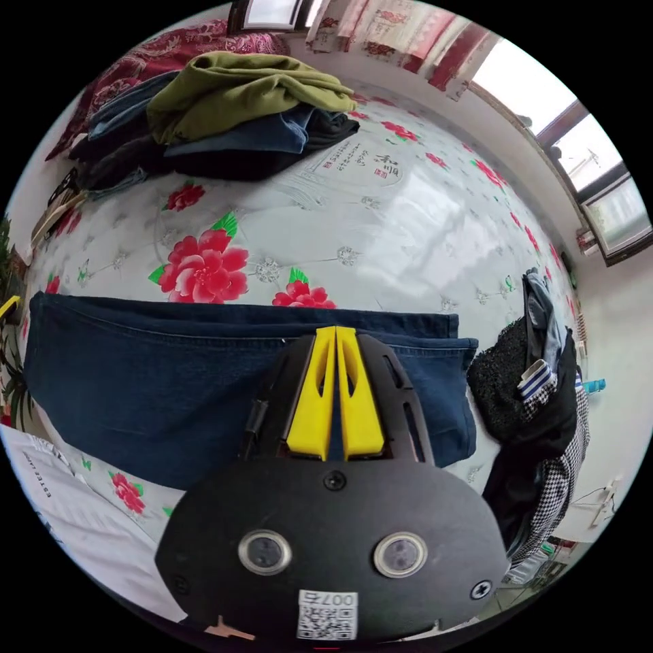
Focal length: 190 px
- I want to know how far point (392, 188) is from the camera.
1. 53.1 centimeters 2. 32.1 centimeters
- 2.
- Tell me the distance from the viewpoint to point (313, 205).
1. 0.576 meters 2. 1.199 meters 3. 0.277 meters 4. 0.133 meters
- 3.
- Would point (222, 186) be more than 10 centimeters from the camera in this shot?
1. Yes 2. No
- 1.
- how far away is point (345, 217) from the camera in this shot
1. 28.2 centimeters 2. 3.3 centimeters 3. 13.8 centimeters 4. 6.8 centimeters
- 1.
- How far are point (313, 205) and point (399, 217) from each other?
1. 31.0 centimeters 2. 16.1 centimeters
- 2.
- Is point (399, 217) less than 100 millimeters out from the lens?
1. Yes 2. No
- 2.
